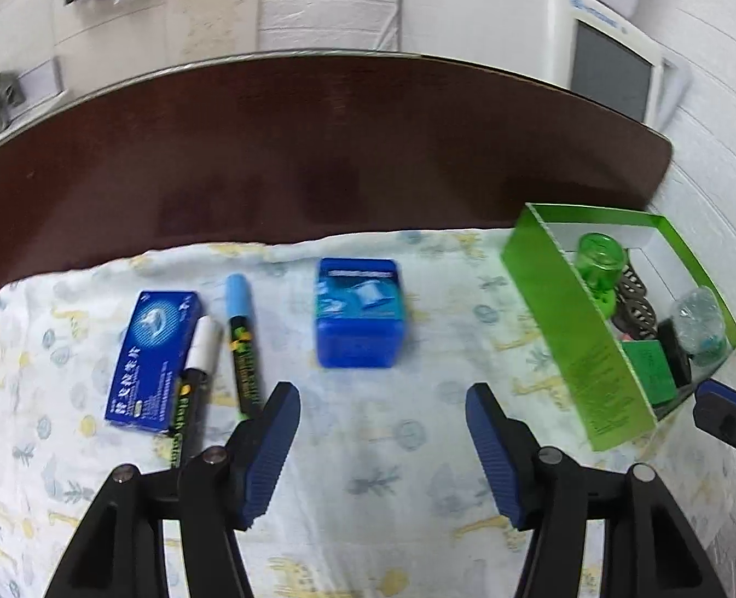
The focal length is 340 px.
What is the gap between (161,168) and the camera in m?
0.181

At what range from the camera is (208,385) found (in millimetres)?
205

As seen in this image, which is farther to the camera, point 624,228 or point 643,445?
point 624,228

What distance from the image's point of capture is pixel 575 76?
0.222 meters

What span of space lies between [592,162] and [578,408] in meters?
0.231

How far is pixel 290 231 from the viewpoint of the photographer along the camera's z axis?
253 millimetres

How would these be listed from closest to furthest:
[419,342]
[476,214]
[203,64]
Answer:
[203,64]
[419,342]
[476,214]

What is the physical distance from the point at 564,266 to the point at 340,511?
0.751ft

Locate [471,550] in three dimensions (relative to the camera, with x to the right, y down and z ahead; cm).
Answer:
(6.1, 15.4, 15.5)

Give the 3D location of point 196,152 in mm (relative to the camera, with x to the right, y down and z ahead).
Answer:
(-112, -94, 181)

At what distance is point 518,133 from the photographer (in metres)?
0.220

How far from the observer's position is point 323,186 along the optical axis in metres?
0.229

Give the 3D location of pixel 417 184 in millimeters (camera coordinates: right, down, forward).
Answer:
(37, -88, 245)

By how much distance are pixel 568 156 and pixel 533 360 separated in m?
0.186

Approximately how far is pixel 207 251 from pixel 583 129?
330 mm

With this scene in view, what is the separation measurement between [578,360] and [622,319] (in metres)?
0.106

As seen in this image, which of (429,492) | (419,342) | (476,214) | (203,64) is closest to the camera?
(203,64)

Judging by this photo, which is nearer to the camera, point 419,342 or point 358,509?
point 358,509

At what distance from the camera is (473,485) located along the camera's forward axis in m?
0.182

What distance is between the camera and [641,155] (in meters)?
0.249

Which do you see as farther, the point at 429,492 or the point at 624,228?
the point at 624,228

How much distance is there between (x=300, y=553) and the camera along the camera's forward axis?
0.487 ft

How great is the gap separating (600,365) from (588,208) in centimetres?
16.9
